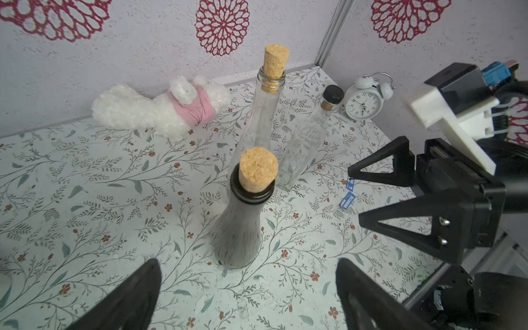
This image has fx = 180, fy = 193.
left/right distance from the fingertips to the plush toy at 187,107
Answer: My estimate is 14.8 cm left.
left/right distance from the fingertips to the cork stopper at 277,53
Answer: My estimate is 2.3 cm right.
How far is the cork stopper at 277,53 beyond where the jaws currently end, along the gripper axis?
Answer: 12.3 cm.
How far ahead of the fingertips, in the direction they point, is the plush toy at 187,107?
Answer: 37.9 cm.
